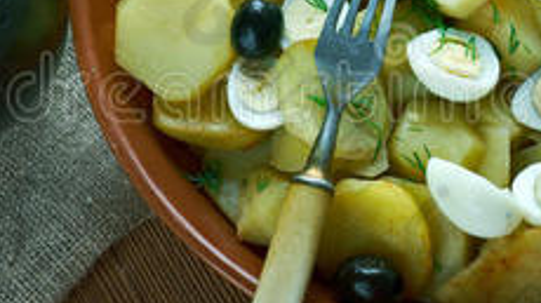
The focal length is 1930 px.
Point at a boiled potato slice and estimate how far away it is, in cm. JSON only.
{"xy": [518, 278], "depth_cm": 58.9}
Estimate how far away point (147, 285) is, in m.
0.69
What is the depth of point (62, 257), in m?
0.68
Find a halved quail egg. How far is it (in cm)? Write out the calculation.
Pixel: (455, 64)
Edge pixels: (408, 48), (497, 78)
Span in the image = √((497 - 408)² + (78 - 48)²) = 94 px
Actual span ≈ 2.9 cm
Depth = focal length · actual span / span in the image = 1930 · 2.9 / 94 = 59.5 cm
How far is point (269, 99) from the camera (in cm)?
60.5
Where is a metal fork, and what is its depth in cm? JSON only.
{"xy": [306, 212], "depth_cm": 57.1}
